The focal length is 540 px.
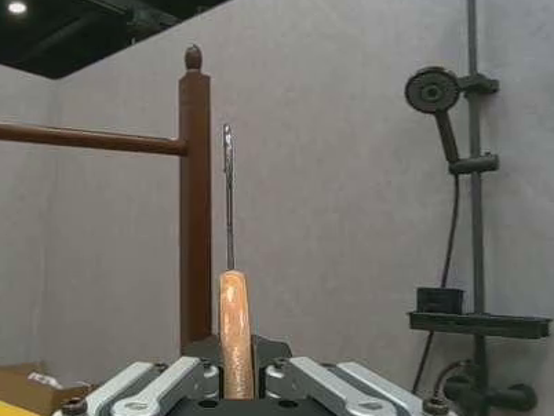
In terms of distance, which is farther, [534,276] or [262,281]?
[262,281]

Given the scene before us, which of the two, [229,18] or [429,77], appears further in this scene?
[229,18]

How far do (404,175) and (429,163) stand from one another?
7.1cm

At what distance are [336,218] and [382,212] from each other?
0.142 meters

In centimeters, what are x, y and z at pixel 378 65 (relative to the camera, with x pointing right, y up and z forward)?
(27.9, 39.8, 157.7)

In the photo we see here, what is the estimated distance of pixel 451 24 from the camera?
1.462 metres

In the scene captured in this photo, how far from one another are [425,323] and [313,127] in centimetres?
69.0

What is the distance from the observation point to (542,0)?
133.9 cm

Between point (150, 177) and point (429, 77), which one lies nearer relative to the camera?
point (429, 77)

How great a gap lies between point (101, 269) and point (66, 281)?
15.8 cm

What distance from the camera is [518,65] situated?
4.443 ft

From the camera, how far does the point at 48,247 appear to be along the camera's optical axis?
222.0 cm

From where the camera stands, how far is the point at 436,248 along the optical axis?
4.671ft

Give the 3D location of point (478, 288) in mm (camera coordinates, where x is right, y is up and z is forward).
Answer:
(458, -187, 1298)

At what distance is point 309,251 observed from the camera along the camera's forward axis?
1653mm

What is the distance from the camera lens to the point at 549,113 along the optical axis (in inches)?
51.36

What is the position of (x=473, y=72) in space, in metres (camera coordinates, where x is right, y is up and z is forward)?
(0.459, 0.320, 1.357)

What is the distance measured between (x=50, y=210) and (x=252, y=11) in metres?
1.177

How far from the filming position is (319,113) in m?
1.682

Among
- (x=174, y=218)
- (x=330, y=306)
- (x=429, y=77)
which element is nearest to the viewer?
(x=429, y=77)

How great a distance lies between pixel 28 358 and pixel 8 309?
223mm

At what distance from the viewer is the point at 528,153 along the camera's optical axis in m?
1.321

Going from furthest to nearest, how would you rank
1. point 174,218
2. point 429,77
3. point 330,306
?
1. point 174,218
2. point 330,306
3. point 429,77
